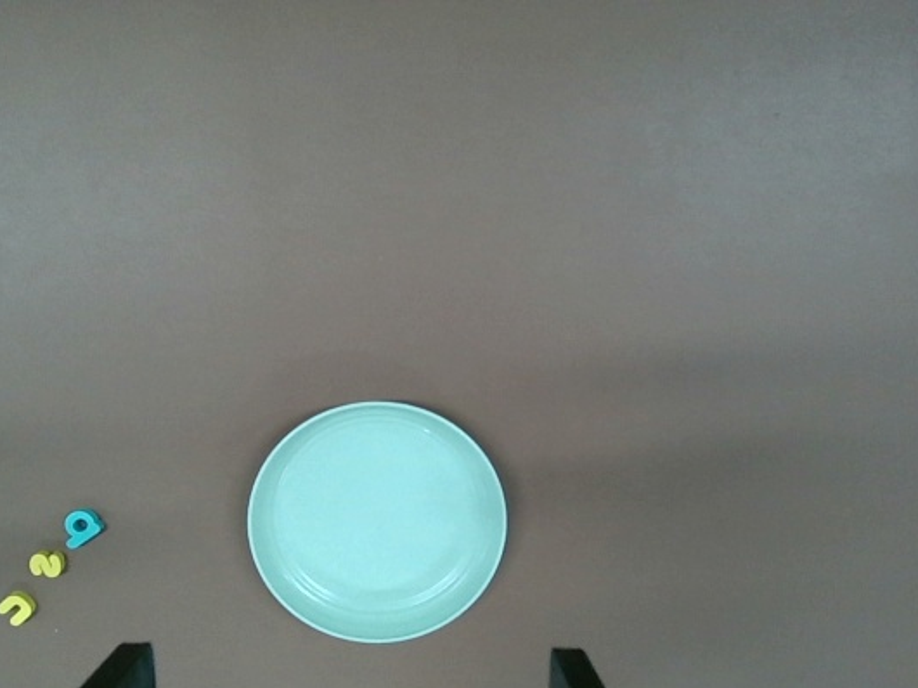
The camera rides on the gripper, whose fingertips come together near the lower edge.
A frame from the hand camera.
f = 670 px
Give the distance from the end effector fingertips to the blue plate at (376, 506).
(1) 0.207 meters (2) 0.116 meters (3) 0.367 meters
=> (3) 0.367 meters
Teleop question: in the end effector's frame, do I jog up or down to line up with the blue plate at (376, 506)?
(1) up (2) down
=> (2) down
